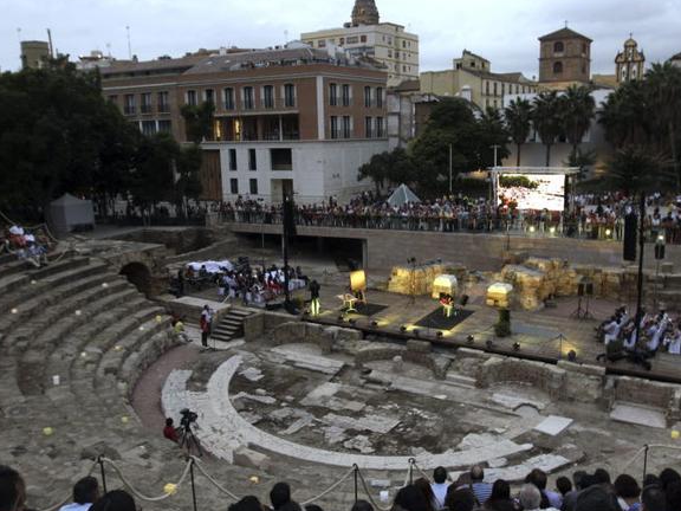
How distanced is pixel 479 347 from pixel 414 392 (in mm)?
2956

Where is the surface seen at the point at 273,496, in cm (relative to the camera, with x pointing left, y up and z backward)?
(70, -256, -672)

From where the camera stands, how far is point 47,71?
1255 inches

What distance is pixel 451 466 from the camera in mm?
13804

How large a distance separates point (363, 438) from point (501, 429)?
11.5ft

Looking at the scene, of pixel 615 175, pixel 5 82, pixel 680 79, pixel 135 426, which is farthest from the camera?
pixel 680 79

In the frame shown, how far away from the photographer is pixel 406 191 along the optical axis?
38019mm

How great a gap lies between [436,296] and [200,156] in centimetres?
2196

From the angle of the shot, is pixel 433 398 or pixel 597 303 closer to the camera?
pixel 433 398

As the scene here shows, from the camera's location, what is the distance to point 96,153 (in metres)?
33.5

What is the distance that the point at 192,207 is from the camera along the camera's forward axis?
4264 cm

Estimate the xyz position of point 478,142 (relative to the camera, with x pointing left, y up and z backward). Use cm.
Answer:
(-1134, 927, -5140)

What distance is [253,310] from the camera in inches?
994

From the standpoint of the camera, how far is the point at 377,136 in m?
55.1

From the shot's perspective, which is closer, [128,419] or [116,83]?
[128,419]

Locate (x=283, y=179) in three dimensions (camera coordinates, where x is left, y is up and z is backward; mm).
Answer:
(4495, 6050, -50594)

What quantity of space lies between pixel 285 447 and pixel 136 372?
6987 mm

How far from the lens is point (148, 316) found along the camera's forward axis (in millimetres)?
23705

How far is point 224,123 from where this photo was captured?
5286cm

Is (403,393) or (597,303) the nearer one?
(403,393)

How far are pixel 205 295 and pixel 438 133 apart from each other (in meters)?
29.0

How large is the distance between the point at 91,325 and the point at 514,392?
537 inches

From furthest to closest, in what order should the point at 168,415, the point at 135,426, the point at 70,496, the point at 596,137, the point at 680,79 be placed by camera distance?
the point at 596,137
the point at 680,79
the point at 168,415
the point at 135,426
the point at 70,496
